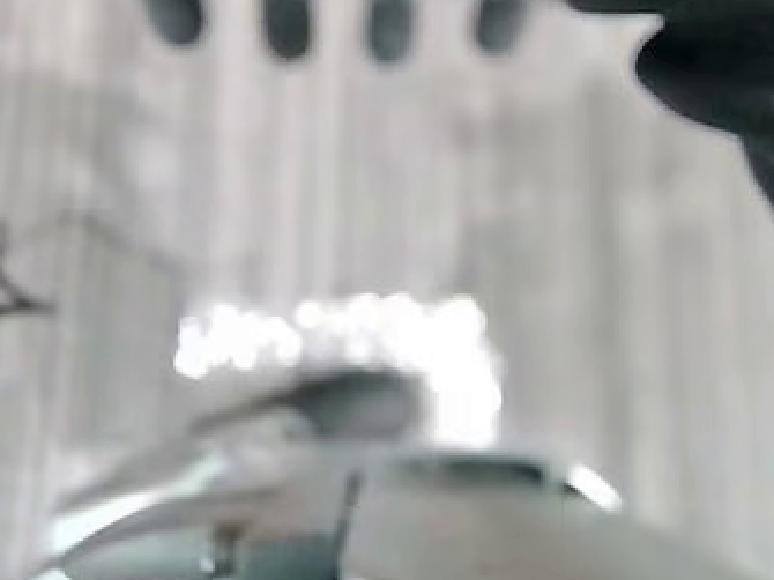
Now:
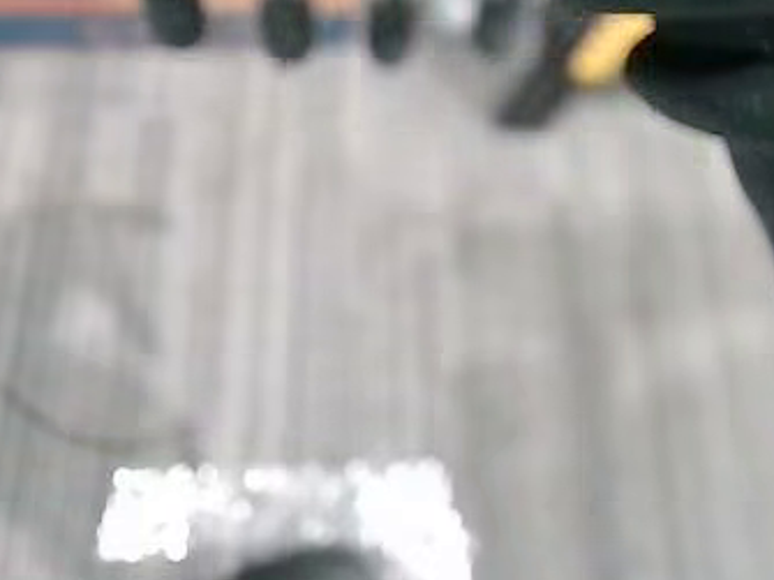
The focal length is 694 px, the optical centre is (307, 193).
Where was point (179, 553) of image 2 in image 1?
[246, 369]
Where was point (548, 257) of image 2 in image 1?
[587, 117]
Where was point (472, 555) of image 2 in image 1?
[502, 374]
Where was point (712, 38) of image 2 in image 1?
on the gripper
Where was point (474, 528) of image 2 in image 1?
[505, 353]
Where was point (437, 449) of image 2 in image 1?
[473, 289]
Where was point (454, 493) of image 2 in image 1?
[487, 324]
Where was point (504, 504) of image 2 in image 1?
[532, 335]
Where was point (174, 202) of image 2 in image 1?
[230, 60]
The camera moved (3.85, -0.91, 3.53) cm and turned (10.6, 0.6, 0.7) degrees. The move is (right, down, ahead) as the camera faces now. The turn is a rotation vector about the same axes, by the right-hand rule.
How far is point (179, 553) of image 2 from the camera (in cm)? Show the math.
Match in image 1: (246, 369)
Lens distortion: small
Without the rotation = (246, 369) rotated by (-10.6, -0.6, -0.7) degrees = (237, 515)
Disparity in x = 237 - 179 = 58 px
Pixels from centre = 237 - 307 = -70 px
Depth = (focal length * move right - pixels from centre * move ahead) / disparity = (694 * 3.85 - (-70) * 3.53) / 58 = (2671.9 - (-247.1)) / 58 = 2919 / 58 = 50.3 cm
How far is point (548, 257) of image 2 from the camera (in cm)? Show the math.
Match in image 1: (587, 117)
Lens distortion: small
Without the rotation = (587, 117) rotated by (-10.6, -0.6, -0.7) degrees = (577, 242)
Disparity in x = 577 - 548 = 29 px
Pixels from centre = 577 - 307 = 270 px
Depth = (focal length * move right - pixels from centre * move ahead) / disparity = (694 * 3.85 - 270 * 3.53) / 29 = (2671.9 - 953.1) / 29 = 1718.8 / 29 = 59.3 cm
